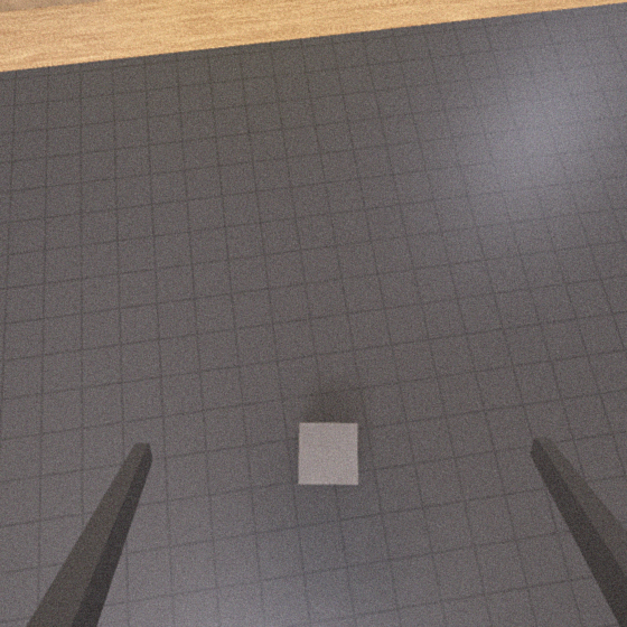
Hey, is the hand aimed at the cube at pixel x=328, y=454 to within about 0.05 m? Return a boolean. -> false
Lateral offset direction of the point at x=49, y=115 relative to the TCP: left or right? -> left
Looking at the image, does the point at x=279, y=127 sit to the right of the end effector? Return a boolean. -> false
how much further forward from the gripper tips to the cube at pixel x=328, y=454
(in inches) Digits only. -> 2.4
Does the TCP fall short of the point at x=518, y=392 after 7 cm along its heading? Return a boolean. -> true
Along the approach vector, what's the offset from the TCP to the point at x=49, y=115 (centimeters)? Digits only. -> 22.7
